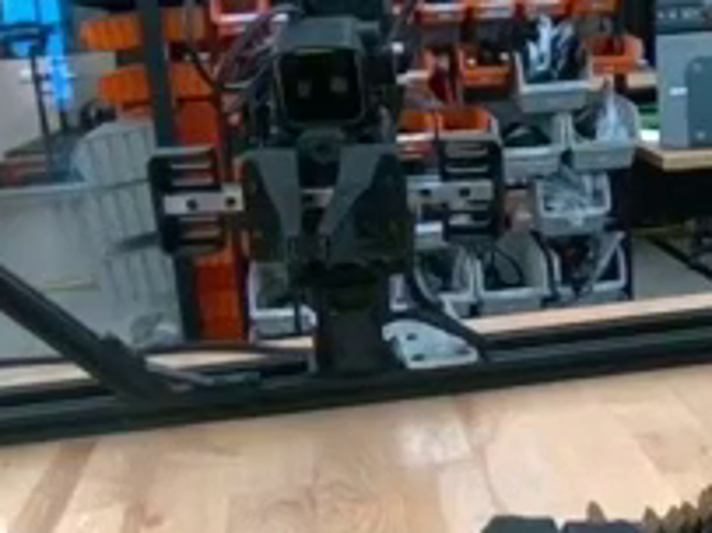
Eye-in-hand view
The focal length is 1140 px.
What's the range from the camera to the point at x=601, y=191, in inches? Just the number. 82.4
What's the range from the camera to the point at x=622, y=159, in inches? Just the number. 81.7
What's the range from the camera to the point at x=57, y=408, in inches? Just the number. 29.2
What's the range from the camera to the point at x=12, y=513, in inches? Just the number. 24.2
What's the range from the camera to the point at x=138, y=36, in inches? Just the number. 92.3
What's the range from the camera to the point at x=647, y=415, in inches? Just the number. 26.3
